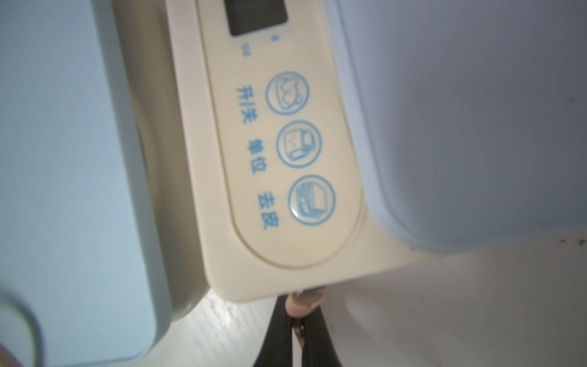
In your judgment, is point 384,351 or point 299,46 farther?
point 384,351

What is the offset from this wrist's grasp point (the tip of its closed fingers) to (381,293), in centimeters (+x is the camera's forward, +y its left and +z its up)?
(0.3, -4.0, 0.2)

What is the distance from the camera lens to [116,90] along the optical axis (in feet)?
0.215

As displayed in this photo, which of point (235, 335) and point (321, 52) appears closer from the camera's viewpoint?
point (321, 52)

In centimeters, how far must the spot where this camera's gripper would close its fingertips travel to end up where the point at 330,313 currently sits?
1.9

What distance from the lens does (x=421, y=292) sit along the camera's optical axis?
9.7cm

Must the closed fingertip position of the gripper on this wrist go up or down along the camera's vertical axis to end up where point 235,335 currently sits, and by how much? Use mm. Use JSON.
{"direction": "down", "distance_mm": 21}

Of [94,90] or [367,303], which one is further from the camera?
[367,303]

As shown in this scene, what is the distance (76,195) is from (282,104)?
0.074 metres

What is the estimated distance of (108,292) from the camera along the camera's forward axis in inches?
2.69

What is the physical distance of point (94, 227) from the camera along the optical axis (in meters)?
0.068

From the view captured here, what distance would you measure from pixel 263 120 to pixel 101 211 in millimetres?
61

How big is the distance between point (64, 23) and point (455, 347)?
19.3cm

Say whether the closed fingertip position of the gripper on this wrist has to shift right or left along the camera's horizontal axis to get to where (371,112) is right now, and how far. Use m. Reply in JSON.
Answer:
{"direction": "right", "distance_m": 0.020}

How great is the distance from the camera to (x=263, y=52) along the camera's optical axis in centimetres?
6.4

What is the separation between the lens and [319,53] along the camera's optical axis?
2.47 inches

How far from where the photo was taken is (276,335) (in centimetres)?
6.7

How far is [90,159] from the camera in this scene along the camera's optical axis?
2.63 inches

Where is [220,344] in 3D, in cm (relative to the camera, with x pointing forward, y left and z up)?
(10.3, 3.8, -7.6)

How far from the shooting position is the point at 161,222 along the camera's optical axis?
0.074 meters

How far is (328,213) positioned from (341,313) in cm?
6.4

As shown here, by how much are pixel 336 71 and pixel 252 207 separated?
45 mm

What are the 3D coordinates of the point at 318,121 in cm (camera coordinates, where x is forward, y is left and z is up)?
(6.2, -0.7, 1.7)

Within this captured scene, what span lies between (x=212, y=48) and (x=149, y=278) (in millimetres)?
72

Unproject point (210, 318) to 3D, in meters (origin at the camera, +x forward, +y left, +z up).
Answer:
(0.102, 0.042, -0.063)
